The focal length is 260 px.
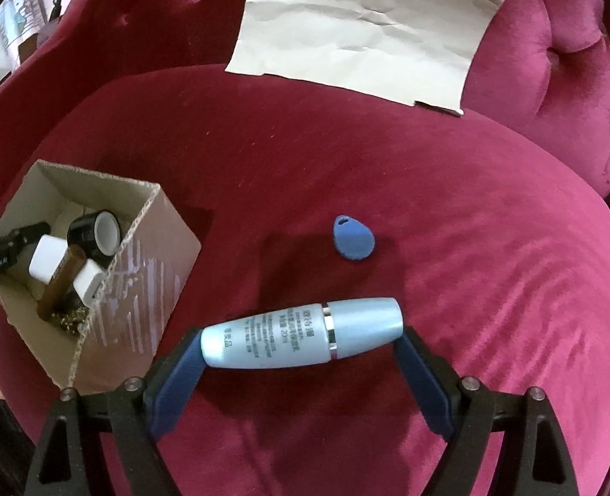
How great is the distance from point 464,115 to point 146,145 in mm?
373

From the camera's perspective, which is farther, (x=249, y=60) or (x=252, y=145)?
(x=249, y=60)

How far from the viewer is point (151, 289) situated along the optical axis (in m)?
0.130

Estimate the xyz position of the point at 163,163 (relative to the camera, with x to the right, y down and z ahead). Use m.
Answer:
(-0.134, -0.081, 0.215)

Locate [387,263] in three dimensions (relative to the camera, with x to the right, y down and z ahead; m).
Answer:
(0.055, 0.010, 0.169)

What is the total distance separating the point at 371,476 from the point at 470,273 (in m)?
0.154

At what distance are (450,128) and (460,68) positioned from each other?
111 mm

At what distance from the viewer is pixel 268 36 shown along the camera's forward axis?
0.867 feet

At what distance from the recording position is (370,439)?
0.400 ft

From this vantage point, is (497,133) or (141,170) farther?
(497,133)

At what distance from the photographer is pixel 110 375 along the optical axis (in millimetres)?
99

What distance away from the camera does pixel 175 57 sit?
334mm

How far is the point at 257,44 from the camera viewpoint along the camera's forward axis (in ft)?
0.894

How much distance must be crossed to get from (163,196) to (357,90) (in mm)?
250

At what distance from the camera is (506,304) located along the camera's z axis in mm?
154

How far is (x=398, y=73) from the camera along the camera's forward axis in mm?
259

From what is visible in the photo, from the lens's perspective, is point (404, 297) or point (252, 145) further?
point (252, 145)

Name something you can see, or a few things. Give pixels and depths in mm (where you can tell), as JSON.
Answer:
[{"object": "blue key fob", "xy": [353, 243], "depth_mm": 172}, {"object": "light blue bottle", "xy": [303, 339], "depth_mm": 98}, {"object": "box", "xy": [137, 286], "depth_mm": 117}, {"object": "tufted backrest", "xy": [564, 68]}]
